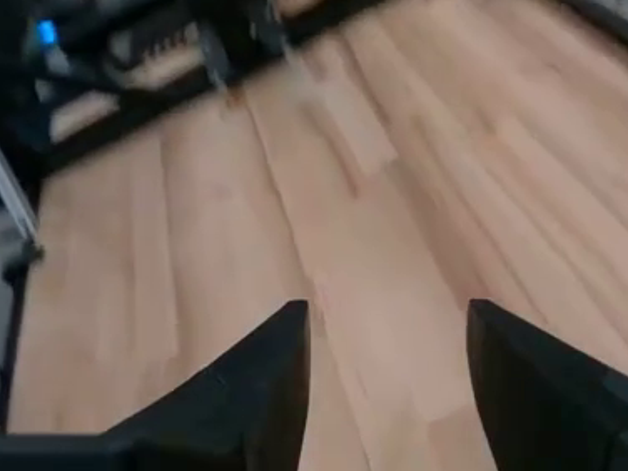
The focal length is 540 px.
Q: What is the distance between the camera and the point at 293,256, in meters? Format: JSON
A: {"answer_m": 0.542}
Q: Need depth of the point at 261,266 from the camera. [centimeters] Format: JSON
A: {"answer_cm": 55.0}
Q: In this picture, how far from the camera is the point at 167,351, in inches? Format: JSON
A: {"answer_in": 20.8}
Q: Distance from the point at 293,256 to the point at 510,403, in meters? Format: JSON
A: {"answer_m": 0.461}
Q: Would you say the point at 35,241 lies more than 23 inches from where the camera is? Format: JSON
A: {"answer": true}
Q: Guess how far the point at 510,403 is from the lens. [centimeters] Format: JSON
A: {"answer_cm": 8.4}
